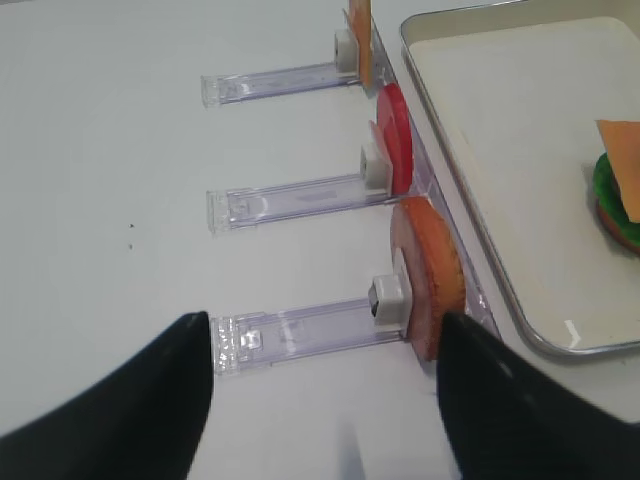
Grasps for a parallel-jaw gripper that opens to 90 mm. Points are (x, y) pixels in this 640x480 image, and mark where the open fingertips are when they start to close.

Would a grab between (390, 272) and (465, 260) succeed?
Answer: Yes

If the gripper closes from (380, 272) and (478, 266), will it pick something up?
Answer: Yes

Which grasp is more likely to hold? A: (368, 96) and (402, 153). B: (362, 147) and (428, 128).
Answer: B

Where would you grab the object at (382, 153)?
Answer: [[360, 141], [429, 133]]

